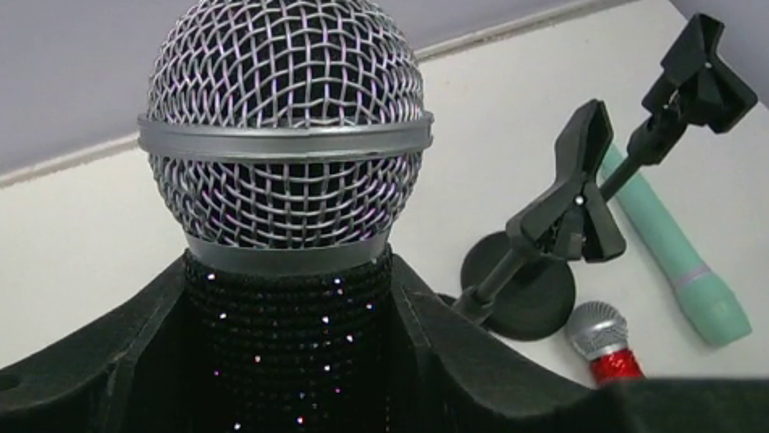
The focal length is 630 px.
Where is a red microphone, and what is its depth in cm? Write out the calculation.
Location: (596, 328)
Edges: (576, 352), (627, 335)
Size in the image = √((627 − 576)² + (352 − 335)²) = 54 px
Actual size ≈ 4.5 cm
Distance = focal length × actual size / size in the image = 630 × 4.5 / 54 = 52.5 cm
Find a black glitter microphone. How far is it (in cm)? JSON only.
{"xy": [283, 125], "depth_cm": 9.6}
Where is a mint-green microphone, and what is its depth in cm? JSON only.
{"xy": [711, 307], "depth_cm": 57.5}
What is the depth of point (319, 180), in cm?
9.9
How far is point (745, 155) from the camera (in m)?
0.712
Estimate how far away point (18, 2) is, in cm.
48.2
